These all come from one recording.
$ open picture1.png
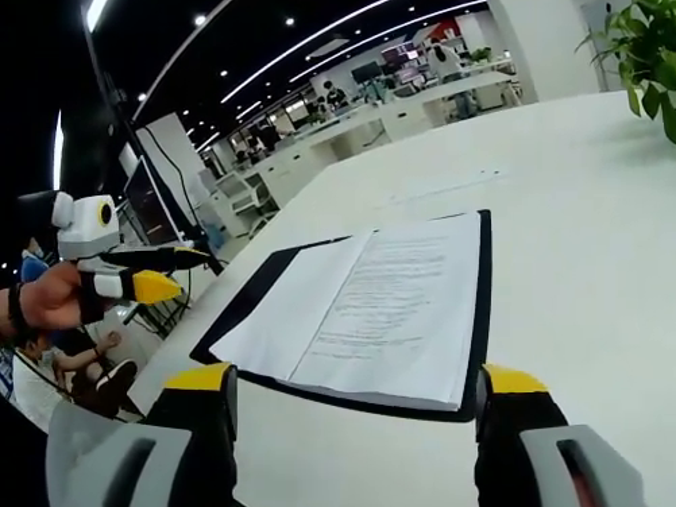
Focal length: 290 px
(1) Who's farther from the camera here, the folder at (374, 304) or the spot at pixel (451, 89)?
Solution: The spot at pixel (451, 89)
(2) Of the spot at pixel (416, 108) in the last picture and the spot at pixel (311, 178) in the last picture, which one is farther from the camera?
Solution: The spot at pixel (311, 178) in the last picture
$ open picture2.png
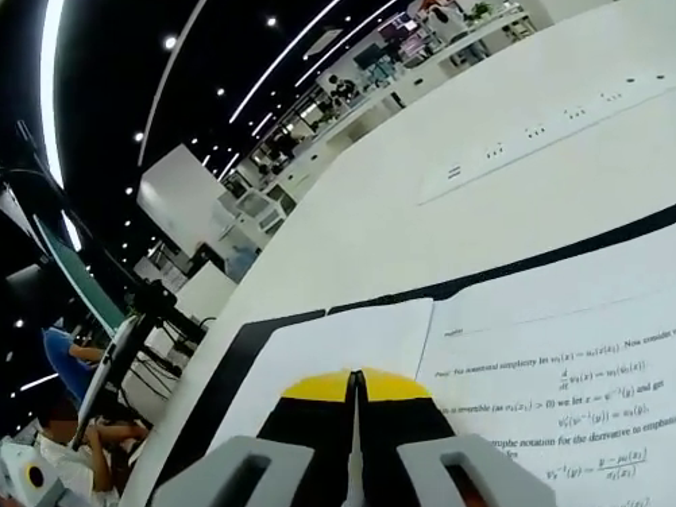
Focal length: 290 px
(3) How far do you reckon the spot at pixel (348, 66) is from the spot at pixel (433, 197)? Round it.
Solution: About 5.8 m
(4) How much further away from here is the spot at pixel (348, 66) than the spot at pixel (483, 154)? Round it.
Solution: About 4.6 m
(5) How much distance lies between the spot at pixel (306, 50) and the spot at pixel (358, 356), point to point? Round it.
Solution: About 6.3 m
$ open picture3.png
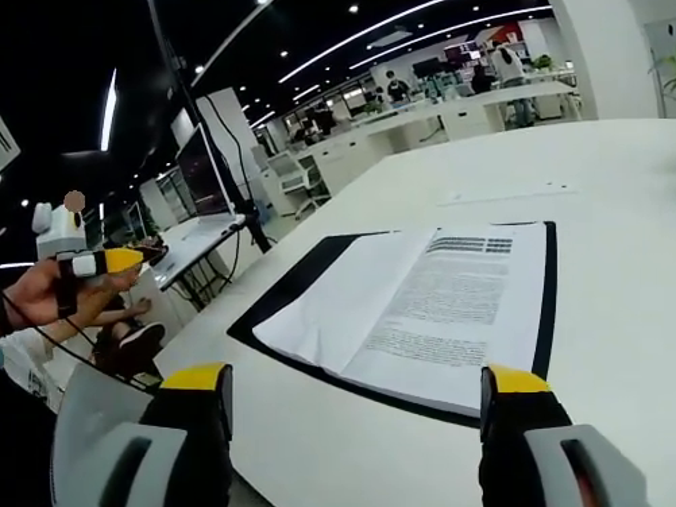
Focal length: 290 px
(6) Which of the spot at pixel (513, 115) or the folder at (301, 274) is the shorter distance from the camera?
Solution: The folder at (301, 274)
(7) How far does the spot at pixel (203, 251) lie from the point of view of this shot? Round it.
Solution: About 0.6 m
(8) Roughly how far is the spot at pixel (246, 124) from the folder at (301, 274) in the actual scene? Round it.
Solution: About 4.9 m
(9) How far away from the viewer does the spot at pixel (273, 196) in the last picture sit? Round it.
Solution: About 3.8 m
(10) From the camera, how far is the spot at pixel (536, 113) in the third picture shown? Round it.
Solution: About 3.4 m
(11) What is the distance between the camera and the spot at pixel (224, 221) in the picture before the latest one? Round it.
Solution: About 3.8 m
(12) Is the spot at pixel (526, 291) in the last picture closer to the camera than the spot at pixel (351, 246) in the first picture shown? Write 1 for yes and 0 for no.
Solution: 1
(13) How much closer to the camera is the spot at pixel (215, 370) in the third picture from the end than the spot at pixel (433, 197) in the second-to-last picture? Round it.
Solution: 0.1 m
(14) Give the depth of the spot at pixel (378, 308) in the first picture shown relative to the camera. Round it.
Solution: About 0.3 m
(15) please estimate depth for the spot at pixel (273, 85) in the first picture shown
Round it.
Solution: About 5.2 m
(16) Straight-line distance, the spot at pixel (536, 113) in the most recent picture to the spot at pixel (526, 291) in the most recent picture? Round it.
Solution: About 5.0 m
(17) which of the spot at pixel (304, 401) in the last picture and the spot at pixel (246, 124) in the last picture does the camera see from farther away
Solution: The spot at pixel (246, 124) in the last picture
